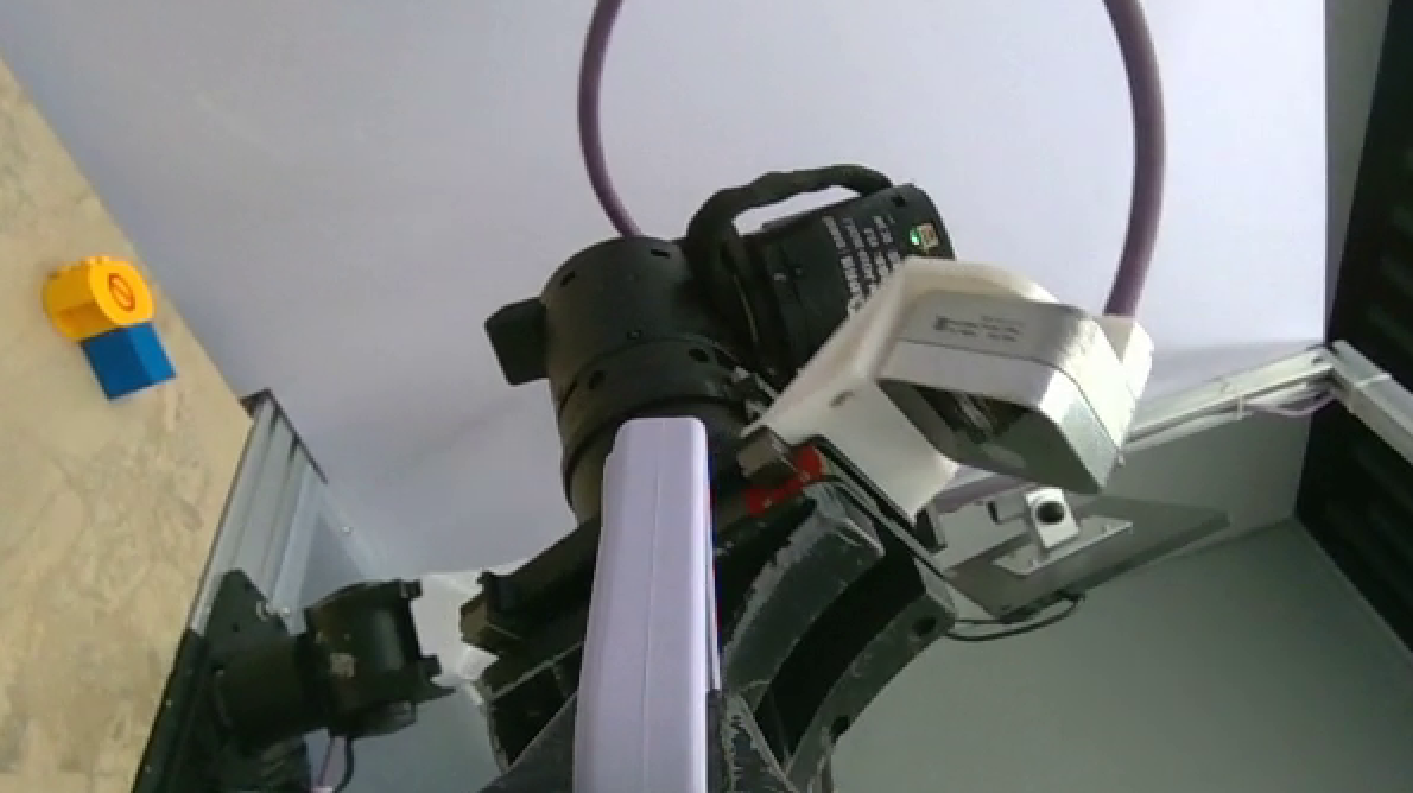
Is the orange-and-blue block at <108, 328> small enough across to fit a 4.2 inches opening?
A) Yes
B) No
A) Yes

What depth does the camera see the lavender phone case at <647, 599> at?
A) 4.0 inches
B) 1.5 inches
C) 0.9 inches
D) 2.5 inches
A) 4.0 inches

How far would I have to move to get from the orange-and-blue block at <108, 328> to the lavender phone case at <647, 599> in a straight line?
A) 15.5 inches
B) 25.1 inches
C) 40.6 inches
B) 25.1 inches

